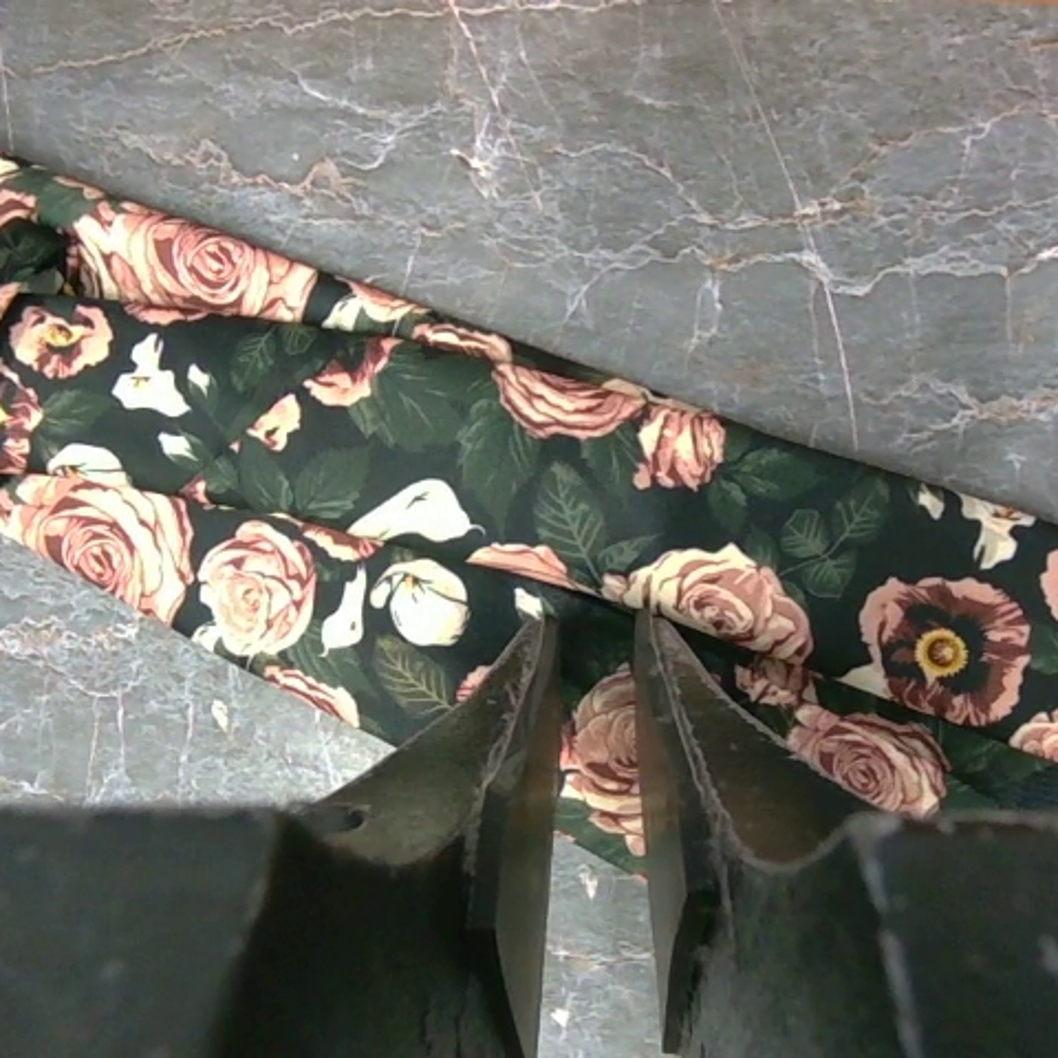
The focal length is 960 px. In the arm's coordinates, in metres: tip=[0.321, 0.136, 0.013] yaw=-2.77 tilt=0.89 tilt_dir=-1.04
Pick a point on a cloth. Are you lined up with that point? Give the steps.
Cloth: pixel (318, 468)
Spot straight below the gripper: (597, 639)
Error right in the image ≈ -0.045 m
Error up in the image ≈ 0.027 m
Image right, in the arm's axes = (cos(yaw), sin(yaw)) = (cos(-2.77), sin(-2.77)) = (-0.932, -0.363)
Image up, in the arm's axes = (-sin(yaw), cos(yaw)) = (0.363, -0.932)
Move = error right * image right + error up * image up = -0.045 * (-0.932, -0.363) + 0.027 * (0.363, -0.932) = (0.052, -0.009) m
Target = tip + move = (0.321, 0.136) + (0.052, -0.009) = (0.373, 0.127) m
Length of the move = sqrt(0.052^2 + (-0.009)^2) = 0.053 m
Lined up (within 0.02 m)? 0.053 >= 0.02, so no
